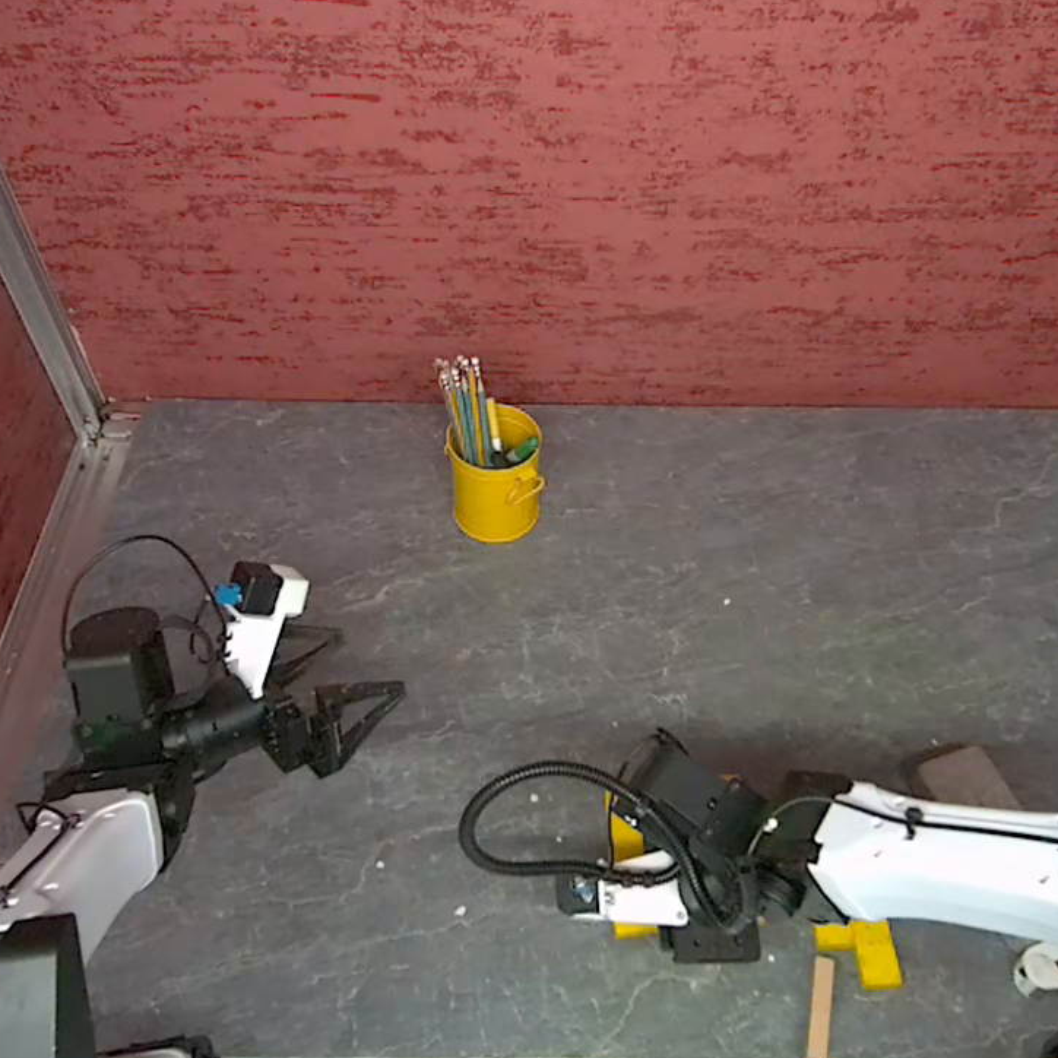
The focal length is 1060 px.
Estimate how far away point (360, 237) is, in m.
1.088
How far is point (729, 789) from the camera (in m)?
0.695
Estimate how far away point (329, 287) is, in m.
1.135
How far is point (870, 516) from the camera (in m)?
1.152
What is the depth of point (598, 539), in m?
1.122
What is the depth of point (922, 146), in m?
1.001
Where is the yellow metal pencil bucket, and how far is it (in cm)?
(501, 504), 106.8 cm
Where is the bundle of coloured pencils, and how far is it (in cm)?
(474, 417), 104.3 cm
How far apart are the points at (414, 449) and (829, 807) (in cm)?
70.7
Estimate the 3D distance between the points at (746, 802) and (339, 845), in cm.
38.6
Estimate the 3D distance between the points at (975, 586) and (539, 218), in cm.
58.3
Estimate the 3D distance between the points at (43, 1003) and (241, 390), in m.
0.901
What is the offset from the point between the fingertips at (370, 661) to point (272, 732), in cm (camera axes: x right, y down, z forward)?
-5.8, 4.1, -7.7
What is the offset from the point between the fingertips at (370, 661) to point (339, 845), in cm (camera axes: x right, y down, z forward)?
-3.7, 16.6, 6.2
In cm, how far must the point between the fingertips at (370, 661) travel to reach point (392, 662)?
18.4
